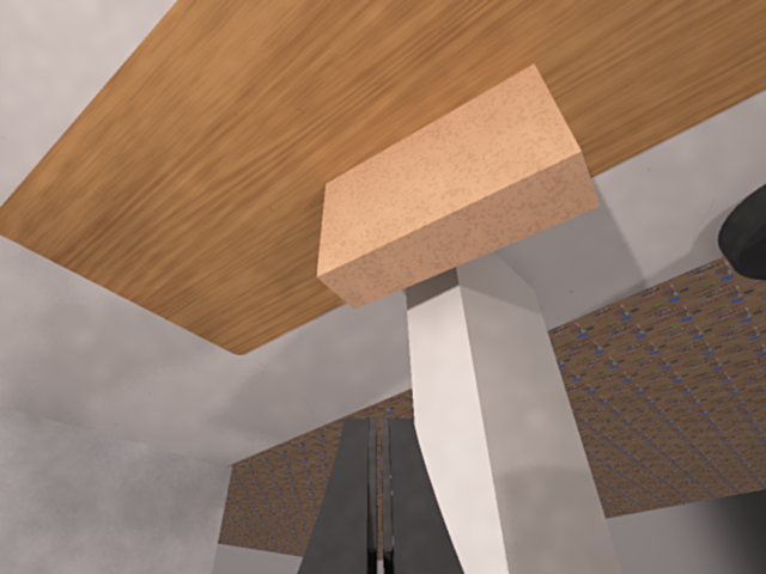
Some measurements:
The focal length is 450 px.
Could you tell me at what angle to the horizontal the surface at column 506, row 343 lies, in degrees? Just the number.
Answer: 90
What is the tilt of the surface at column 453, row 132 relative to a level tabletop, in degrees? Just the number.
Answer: 90
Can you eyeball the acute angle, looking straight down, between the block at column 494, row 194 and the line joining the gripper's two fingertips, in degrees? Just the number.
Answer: 33
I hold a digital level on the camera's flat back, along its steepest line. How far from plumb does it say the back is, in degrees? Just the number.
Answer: 40
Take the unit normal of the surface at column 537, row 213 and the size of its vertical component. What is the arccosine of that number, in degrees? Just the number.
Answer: 0
